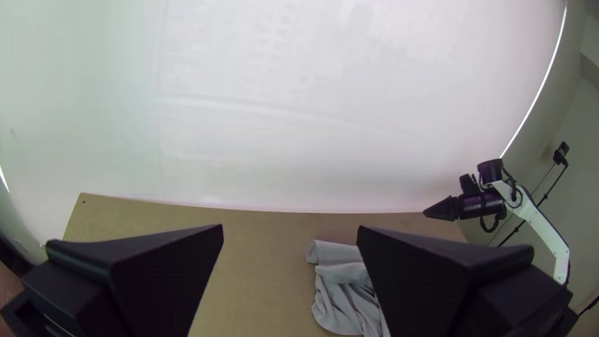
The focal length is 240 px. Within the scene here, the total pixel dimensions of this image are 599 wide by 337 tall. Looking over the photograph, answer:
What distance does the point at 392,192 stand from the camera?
2.285 feet

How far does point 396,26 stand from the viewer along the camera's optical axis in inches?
13.88

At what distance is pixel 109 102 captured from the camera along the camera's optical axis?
12.25 inches

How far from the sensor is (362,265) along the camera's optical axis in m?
0.470

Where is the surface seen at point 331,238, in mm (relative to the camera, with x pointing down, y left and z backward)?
(170, -78, -554)

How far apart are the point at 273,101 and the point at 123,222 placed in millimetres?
403

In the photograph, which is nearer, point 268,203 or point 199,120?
point 199,120

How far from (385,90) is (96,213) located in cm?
68.2

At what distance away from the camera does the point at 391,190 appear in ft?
2.253

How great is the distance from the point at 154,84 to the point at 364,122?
423 millimetres

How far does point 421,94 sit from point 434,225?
48.5 centimetres

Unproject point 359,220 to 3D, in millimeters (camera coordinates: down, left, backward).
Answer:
(143, -167, -634)

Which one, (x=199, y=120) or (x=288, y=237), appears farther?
(x=288, y=237)

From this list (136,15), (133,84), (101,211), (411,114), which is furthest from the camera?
(411,114)

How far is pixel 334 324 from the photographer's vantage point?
379mm

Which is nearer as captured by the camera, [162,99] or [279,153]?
[162,99]

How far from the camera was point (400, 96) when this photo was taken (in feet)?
1.539

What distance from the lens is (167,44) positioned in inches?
11.37

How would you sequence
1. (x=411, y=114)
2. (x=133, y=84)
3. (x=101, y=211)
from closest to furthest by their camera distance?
1. (x=133, y=84)
2. (x=101, y=211)
3. (x=411, y=114)

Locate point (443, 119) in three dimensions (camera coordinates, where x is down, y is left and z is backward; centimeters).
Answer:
(-13.2, -38.7, -54.5)

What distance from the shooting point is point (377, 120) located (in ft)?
1.645

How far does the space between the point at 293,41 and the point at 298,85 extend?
8.4 centimetres

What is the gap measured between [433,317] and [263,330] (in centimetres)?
39.0
